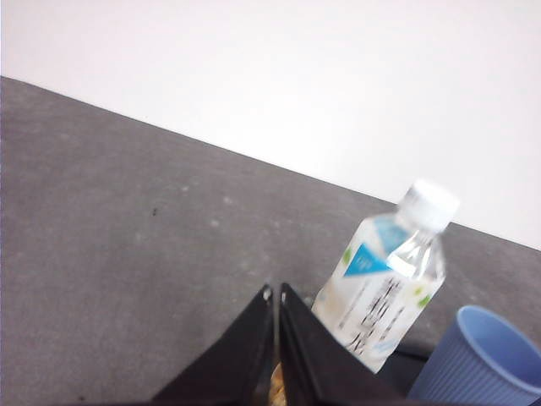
**Question:** In standard image coordinates, where y grows downward, which of the bottle located at (390, 272) or the white ribbed cap located at (427, 203) has the larger y value?
**Answer:** the bottle

**Question:** Picture a shutter sliding up over the image from the bottom. Which gets covered first: the white ribbed cap located at (427, 203) or the bottle located at (390, 272)?
**Answer:** the bottle

**Question:** Does the right side of the frame lie nearer to the bottle located at (390, 272) than the left side does?
**Answer:** yes

**Question:** Cropping away the half of the image without the white ribbed cap located at (427, 203), which half would be kept, left or right?
**Answer:** right

**Question:** Is a left pan the correct fix for the white ribbed cap located at (427, 203) being off-centre?
**Answer:** no

